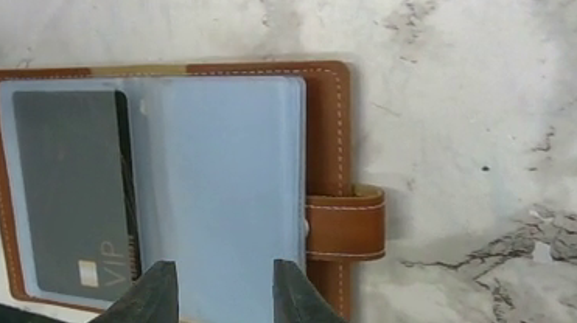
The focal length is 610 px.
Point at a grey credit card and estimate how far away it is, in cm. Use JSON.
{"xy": [73, 134], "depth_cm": 23.6}
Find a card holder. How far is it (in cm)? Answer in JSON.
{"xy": [342, 211], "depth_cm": 19.4}
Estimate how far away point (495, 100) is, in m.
0.186
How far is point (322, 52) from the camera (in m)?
0.203
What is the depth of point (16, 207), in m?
0.260
